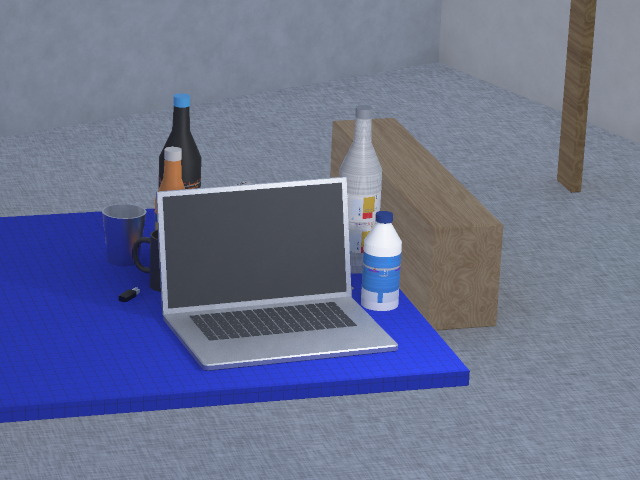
Report the depth value at pixel [367, 255]. In metres, please.
About 4.5 meters from the camera.
need distance the laptop at pixel [262, 274] to the bottle at pixel [361, 186]
In metres, please.
About 0.3 meters apart.
From where this photo was taken, how far away is the cup at pixel [122, 231], in metres?
Roughly 4.6 meters from the viewpoint.
What is the Euclidean distance between the cup at pixel [122, 231] and pixel [160, 357], in metres?
It comes to 0.4 meters.
Which sits in front relative to the camera, pixel [58, 216] or pixel [403, 263]?
Pixel [58, 216] is closer to the camera.
I'd like to know the distance between pixel [58, 216] and pixel [403, 263]. In metres, please.
Somewhere around 1.8 meters.
If you stretched a string from pixel [24, 178] straight to pixel [337, 251], how long would it be, in metres?
3.0 meters or so.
